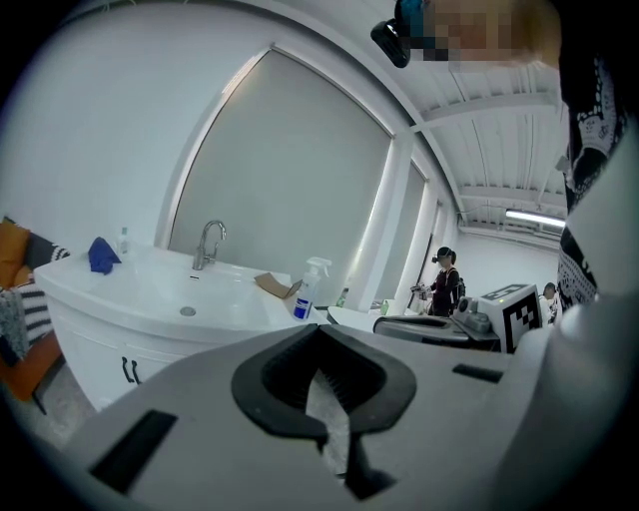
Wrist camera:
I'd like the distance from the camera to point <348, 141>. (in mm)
1226
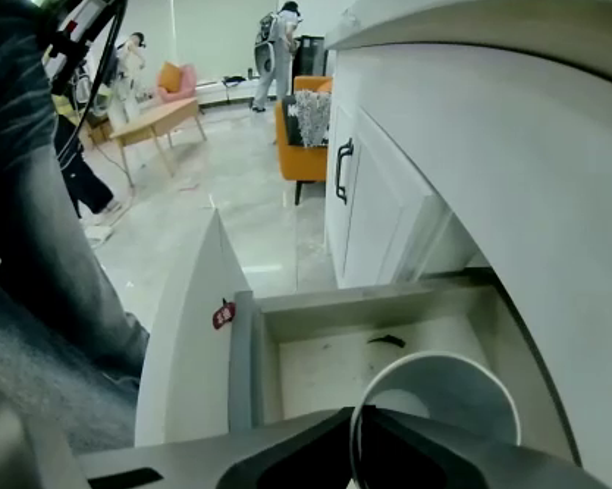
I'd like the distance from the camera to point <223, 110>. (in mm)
3411
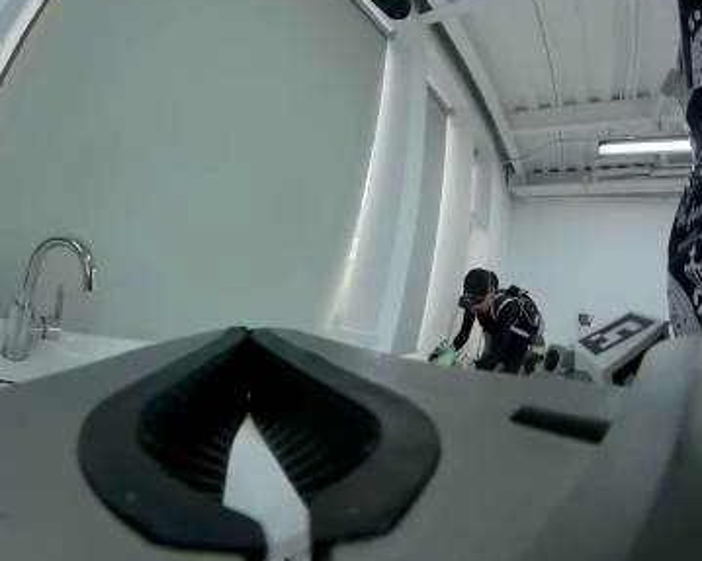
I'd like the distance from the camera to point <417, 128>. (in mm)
1614
